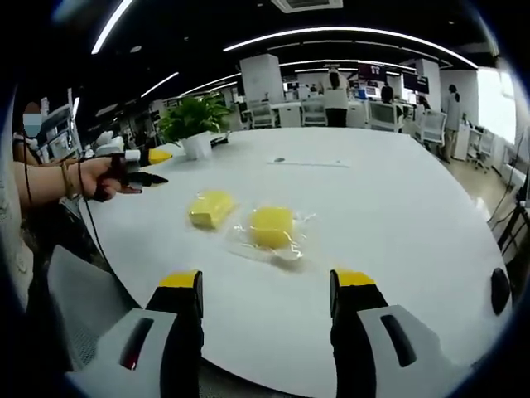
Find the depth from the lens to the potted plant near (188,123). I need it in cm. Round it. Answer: 68 centimetres
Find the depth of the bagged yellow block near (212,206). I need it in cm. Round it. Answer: 36 centimetres
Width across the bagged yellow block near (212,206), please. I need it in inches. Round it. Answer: 4 inches
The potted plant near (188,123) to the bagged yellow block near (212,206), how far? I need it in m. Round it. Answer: 0.52 metres
